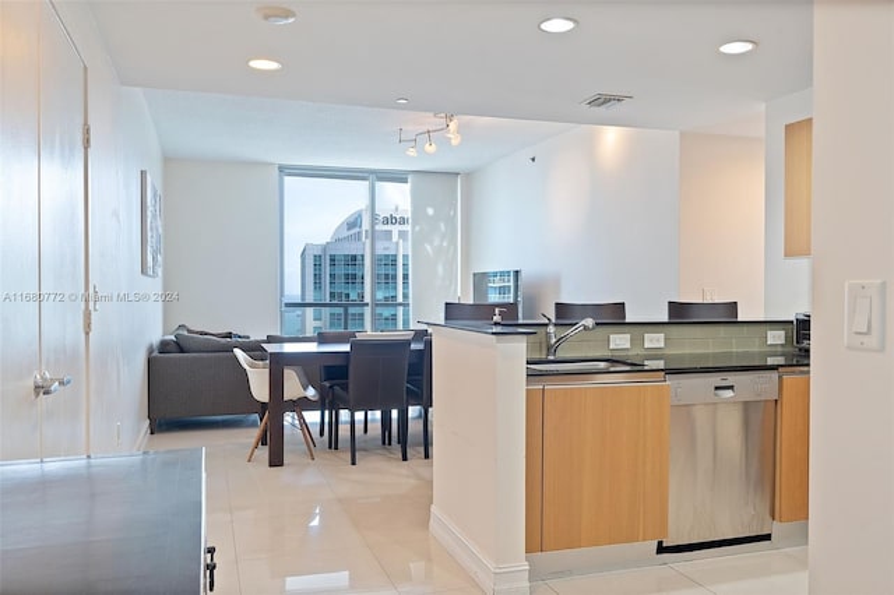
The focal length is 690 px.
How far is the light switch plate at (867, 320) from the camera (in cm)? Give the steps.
Edge pixels: (865, 280), (865, 350)
Physical span ≈ 11.0 cm
Span in the image = 350 − 280 = 70 px
Distance = focal length × physical span ÷ span in the image = 690 × 11.0 ÷ 70 = 108.4 cm
